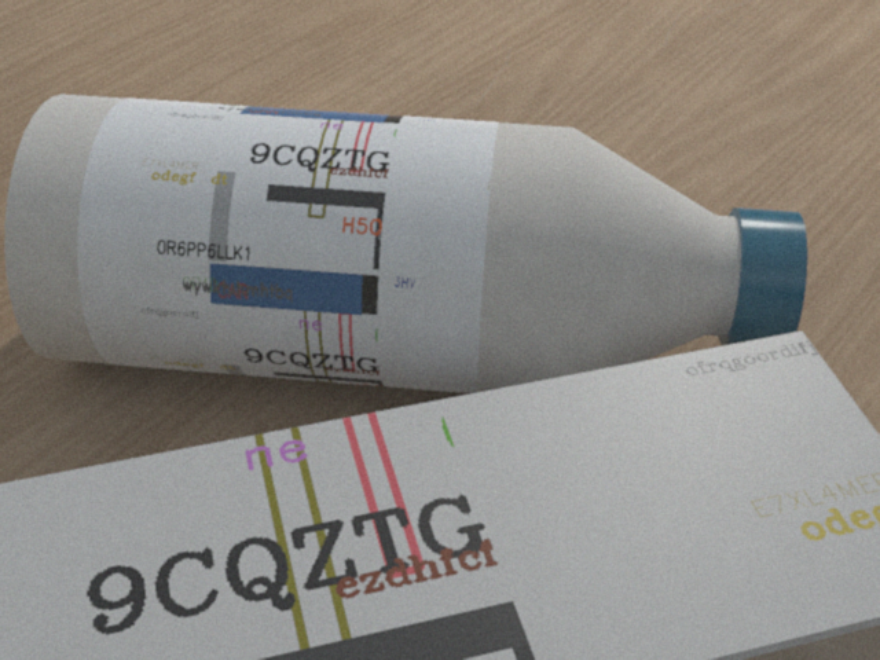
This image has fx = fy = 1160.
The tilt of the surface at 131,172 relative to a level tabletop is 25 deg.
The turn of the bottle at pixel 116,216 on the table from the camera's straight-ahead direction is 85 deg.
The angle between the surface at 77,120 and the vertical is 89 deg.
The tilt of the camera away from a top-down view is 47 deg.
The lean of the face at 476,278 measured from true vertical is 33 deg.
